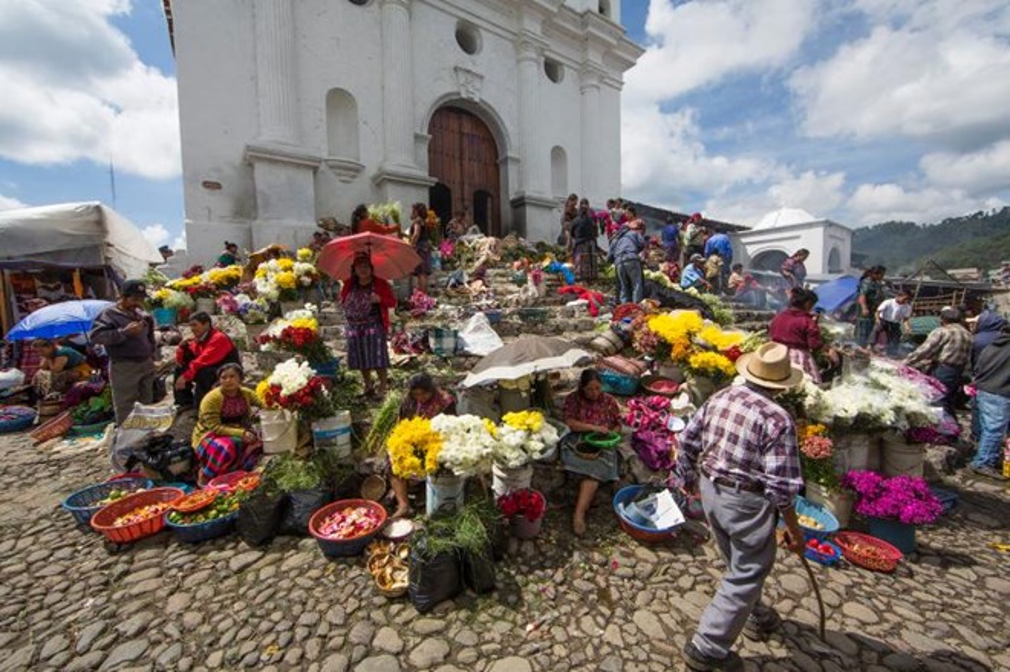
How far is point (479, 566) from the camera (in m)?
3.053
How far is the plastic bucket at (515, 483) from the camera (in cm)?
376.0
